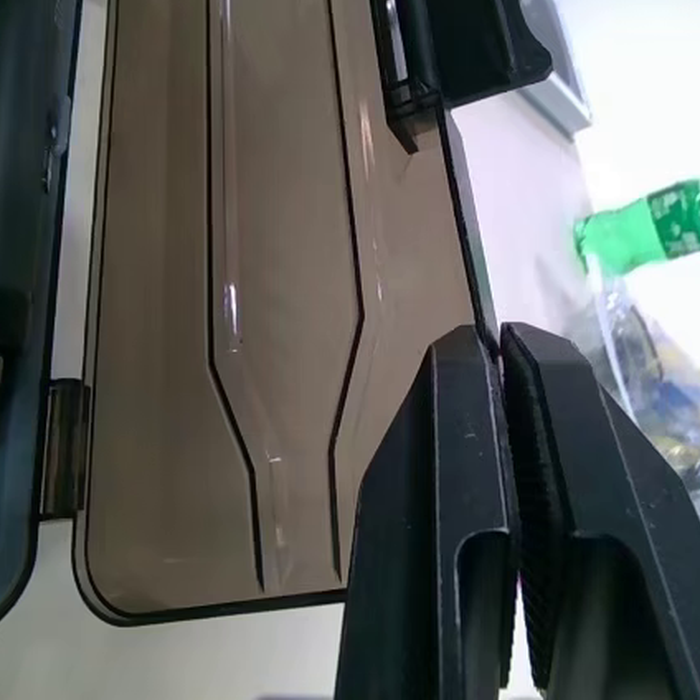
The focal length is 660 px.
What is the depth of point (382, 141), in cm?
12.8
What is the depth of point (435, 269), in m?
0.12
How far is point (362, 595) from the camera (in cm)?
5.9
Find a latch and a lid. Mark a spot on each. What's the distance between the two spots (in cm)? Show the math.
Latch: at (458, 43), depth ≈ 12.4 cm
Lid: at (281, 255), depth ≈ 14.1 cm
Difference in the image plane ≈ 5.3 cm
Depth difference = 14.1 - 12.4 = 1.7 cm
Straight-line distance = √(difference in the image plane² + depth difference²) = √(5.3² + 1.7²) = 5.6 cm
